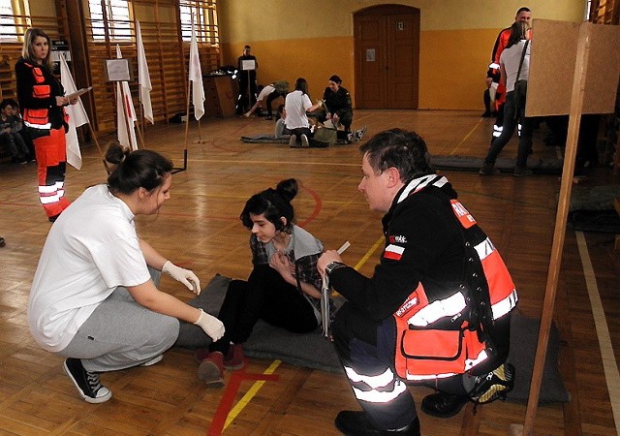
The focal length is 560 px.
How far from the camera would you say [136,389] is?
8.07 feet

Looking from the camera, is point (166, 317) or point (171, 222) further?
point (171, 222)

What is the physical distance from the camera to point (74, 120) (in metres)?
6.10

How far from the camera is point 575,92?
69.0 inches

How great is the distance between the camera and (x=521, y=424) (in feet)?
6.91

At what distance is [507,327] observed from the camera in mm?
1925

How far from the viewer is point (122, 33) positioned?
11.7m

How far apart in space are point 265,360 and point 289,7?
13580 millimetres

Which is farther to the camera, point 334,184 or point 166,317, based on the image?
point 334,184

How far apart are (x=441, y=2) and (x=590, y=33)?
12632 millimetres

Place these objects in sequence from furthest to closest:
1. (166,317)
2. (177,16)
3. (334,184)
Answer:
(177,16) → (334,184) → (166,317)

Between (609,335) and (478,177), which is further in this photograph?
(478,177)

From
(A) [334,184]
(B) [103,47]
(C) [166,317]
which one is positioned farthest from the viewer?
(B) [103,47]

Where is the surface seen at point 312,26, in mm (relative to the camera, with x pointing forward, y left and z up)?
(14633, -64, 5037)

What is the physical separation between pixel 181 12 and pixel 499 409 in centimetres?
1347

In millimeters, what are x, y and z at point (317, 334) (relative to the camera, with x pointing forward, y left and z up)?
(2783, -36, -584)

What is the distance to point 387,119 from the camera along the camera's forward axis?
1217 cm

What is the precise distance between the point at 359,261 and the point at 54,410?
213 cm

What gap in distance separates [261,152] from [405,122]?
4.13 meters

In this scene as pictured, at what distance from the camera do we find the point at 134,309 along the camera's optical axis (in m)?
2.30

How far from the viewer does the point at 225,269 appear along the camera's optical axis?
3789 millimetres

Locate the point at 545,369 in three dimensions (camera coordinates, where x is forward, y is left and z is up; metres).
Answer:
(2.41, -1.02, -0.66)

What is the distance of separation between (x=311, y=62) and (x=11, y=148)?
860 centimetres
